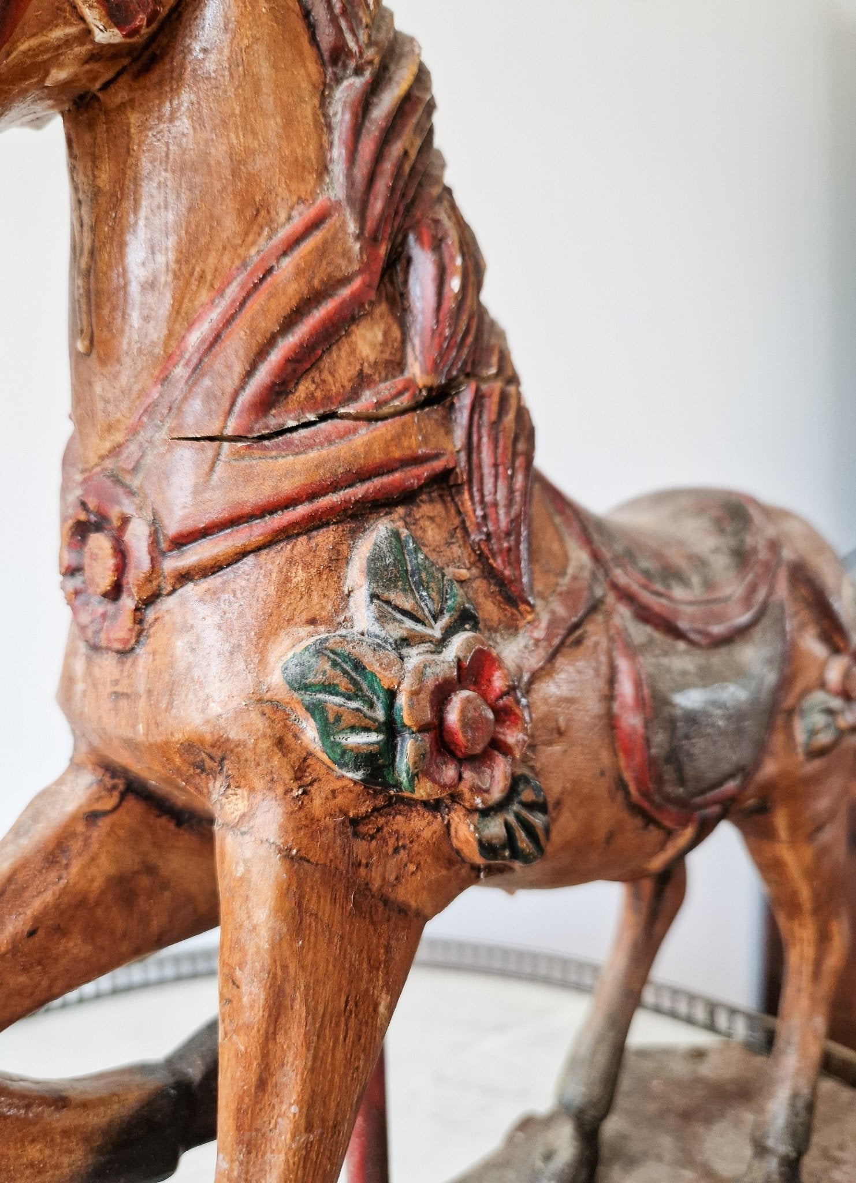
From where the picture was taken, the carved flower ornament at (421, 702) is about 0.472 m away.
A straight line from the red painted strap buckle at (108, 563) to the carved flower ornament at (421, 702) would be 0.095 m long.
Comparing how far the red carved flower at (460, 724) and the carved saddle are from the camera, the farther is the carved saddle.
